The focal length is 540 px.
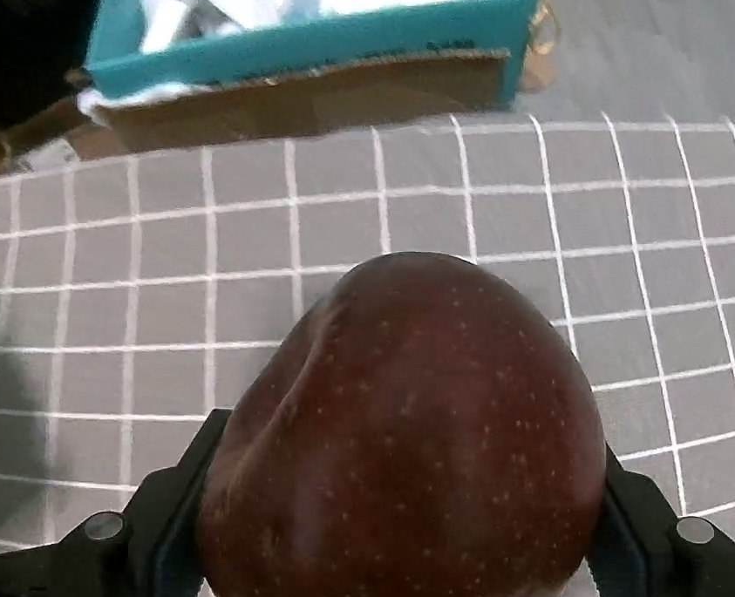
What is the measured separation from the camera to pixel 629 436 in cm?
20.6

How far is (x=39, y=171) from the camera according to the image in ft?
0.821

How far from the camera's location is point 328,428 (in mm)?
69

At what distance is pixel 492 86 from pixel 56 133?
1.954 feet

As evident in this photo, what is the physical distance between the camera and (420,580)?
65 mm

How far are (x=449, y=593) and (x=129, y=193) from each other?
0.240 m

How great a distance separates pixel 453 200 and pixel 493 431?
0.596ft

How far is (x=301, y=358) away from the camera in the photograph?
0.085 metres

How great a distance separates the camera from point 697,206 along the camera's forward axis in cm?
23.4

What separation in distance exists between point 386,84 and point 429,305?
14.28 inches

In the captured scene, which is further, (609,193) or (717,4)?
(717,4)

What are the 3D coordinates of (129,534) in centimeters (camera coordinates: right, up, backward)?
(-3.9, -3.8, -7.6)

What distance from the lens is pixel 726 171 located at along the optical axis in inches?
9.23

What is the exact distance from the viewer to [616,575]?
75 millimetres

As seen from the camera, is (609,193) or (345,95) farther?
(345,95)

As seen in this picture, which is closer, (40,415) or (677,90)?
(40,415)

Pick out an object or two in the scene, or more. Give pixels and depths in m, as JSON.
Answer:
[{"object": "dark red apple", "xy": [399, 470], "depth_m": 0.066}]

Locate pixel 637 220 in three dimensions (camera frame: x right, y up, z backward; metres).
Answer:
(0.131, 0.038, -0.236)
